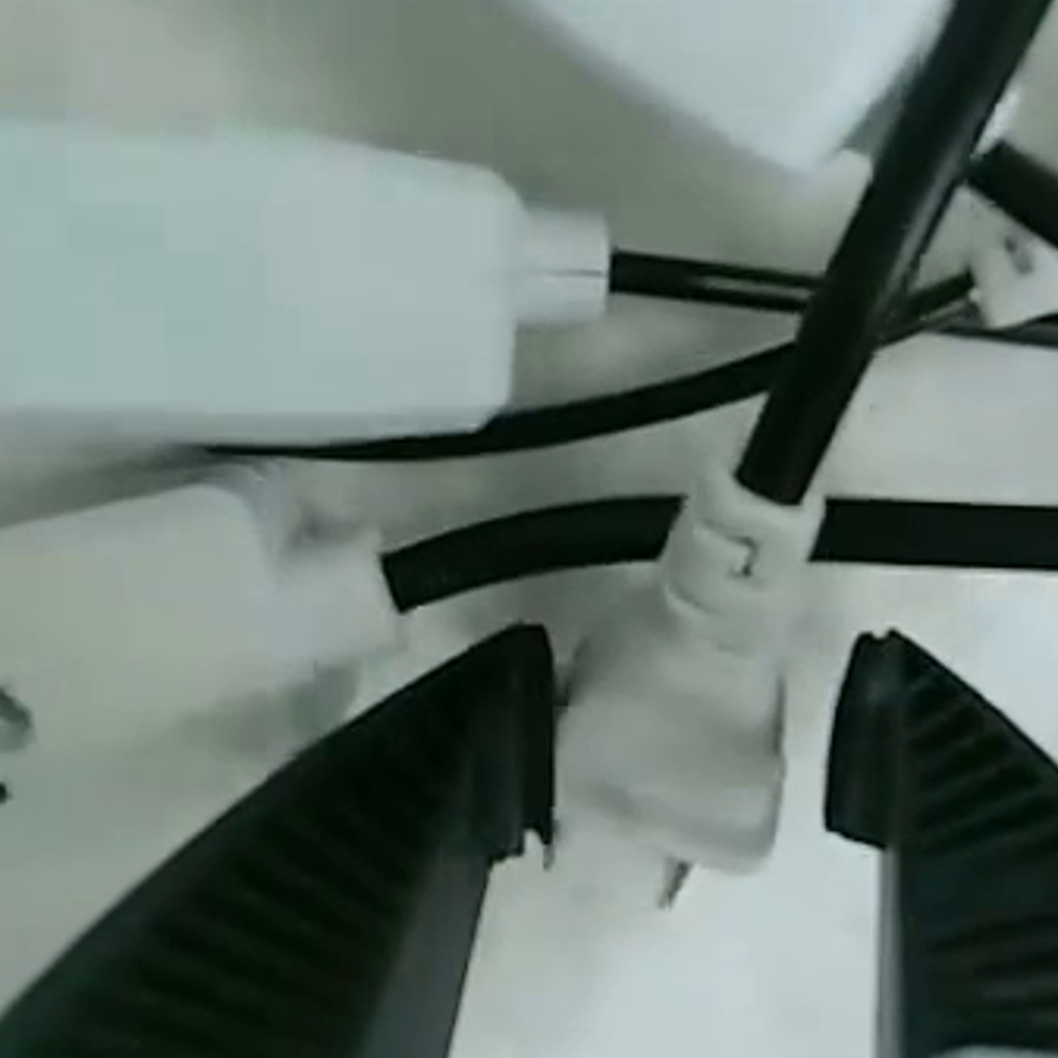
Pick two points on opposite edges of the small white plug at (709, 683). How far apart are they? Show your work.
Real span: about 1.9 cm
Endpoints: (574, 665), (785, 693)
Span in the image = sqrt((785 - 574)^2 + (693 - 665)^2) = 213 px
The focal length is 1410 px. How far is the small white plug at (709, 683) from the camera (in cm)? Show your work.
Distance from the camera = focal length * real span / span in the image = 1410 * 1.9 / 213 = 12.6 cm
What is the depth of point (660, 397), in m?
0.124
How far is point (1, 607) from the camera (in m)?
0.111
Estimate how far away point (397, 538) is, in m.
0.131
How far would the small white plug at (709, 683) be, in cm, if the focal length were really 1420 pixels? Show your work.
Distance from the camera = focal length * real span / span in the image = 1420 * 1.9 / 213 = 12.7 cm
